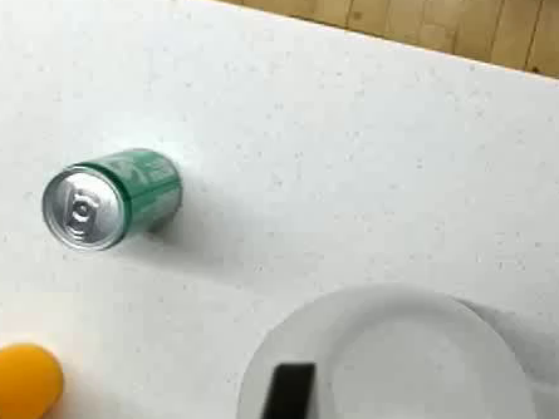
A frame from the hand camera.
### Can you measure the surface at [122, 371] to the surface at [176, 119]? No need to be exact.
20 cm.

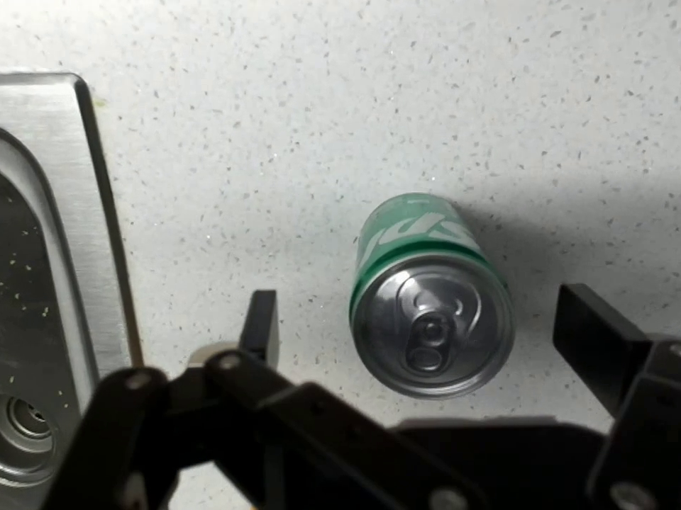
### Can you measure the surface at [337, 459] to the surface at [411, 25]? No need to be exact.
22 cm.

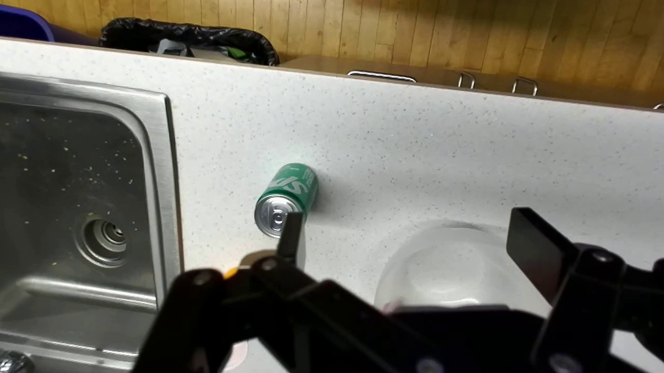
### Can you measure the surface at [515, 18] to the surface at [224, 87]? No need to be exact.
111 cm.

